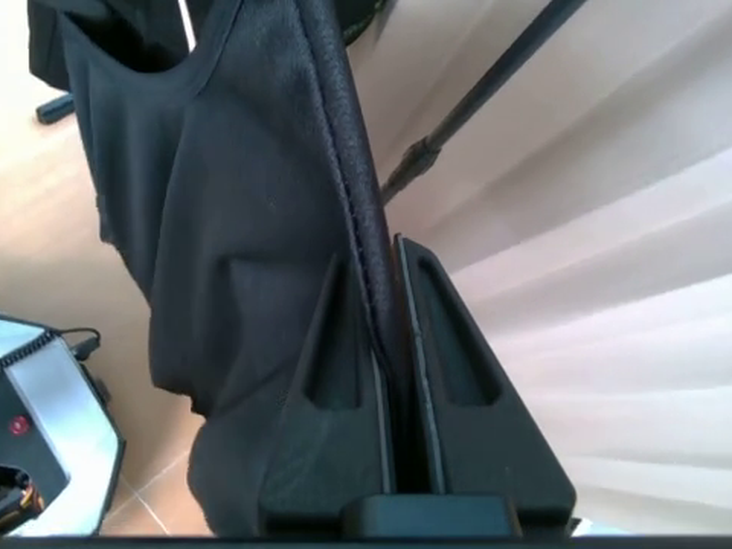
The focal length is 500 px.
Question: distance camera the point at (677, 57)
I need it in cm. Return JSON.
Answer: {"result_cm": 59}

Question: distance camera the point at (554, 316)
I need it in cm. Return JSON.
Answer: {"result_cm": 98}

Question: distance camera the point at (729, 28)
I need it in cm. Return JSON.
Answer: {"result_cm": 54}

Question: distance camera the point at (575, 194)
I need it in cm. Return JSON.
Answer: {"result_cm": 78}

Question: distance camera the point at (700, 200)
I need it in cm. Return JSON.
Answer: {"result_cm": 66}

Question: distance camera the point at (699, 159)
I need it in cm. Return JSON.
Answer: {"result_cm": 63}

